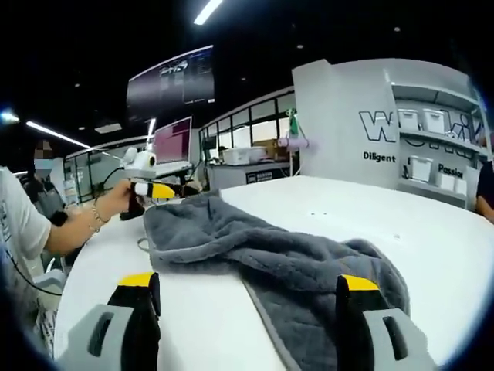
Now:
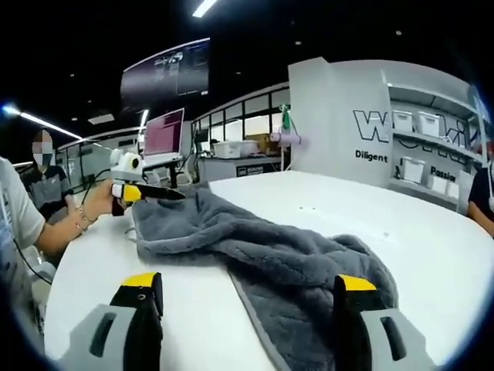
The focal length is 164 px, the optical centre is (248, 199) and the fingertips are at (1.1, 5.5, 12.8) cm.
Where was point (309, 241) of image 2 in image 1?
[322, 247]
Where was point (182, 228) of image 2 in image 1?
[195, 237]
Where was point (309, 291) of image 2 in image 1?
[323, 297]
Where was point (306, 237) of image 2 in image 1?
[318, 244]
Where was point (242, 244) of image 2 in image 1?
[256, 252]
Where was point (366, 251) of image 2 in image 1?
[377, 254]
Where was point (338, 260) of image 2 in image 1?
[350, 265]
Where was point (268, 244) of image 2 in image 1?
[282, 252]
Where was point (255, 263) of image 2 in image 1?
[269, 270]
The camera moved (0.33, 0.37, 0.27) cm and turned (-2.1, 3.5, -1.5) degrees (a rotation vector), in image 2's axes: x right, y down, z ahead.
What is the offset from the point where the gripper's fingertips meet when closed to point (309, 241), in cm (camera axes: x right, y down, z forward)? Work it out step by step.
Same point in image 1: (322, 247)
Lens distortion: small
With the camera's turn undone = (322, 247) rotated by (2.1, -3.5, 1.5) degrees = (308, 241)
Parallax in x = 308 - 309 = -1 px, too small to triangulate
Depth: about 18.5 cm
Right of the camera: about 7.5 cm
Down from the camera: about 5.1 cm
Offset = (right, down, depth) - fingertips = (7.5, 5.1, 18.5) - (1.1, 5.5, 12.8) = (6.4, -0.4, 5.7) cm
Between the fingers? no
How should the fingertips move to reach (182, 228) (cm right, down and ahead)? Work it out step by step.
Same point in image 1: (195, 237)
Lens distortion: small
With the camera's turn undone = (195, 237) rotated by (2.1, -3.5, 1.5) degrees = (183, 230)
Parallax in y = 230 - 228 = 2 px, too small to triangulate
Depth: about 28.1 cm
Right of the camera: about -12.1 cm
Down from the camera: about 5.3 cm
Offset = (right, down, depth) - fingertips = (-12.1, 5.3, 28.1) - (1.1, 5.5, 12.8) = (-13.2, -0.2, 15.3) cm
Between the fingers? no
